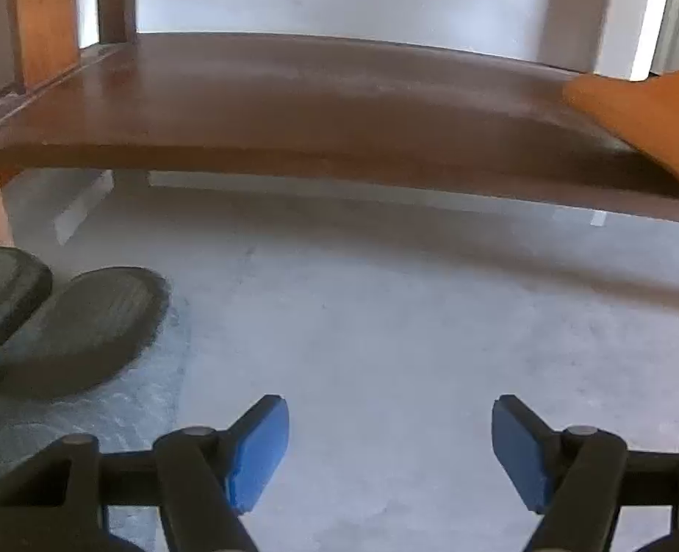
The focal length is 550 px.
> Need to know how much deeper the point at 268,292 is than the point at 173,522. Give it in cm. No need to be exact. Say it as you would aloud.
twenty-six centimetres
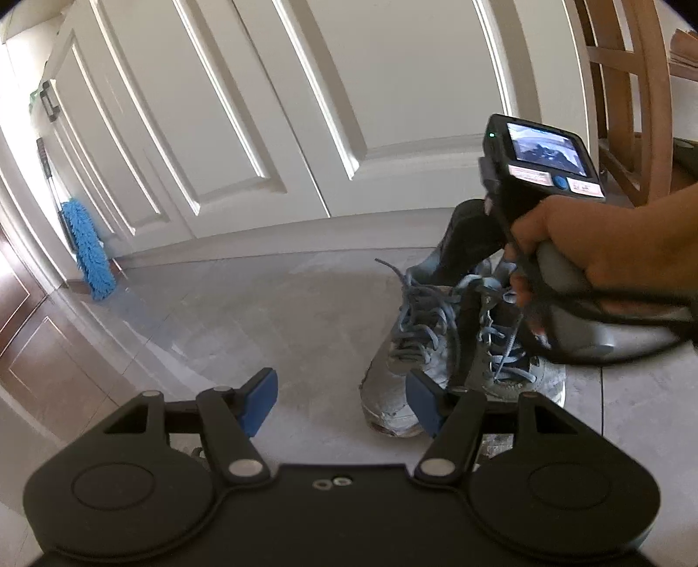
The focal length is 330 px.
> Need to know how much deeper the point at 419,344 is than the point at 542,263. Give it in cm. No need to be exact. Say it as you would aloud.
thirteen centimetres
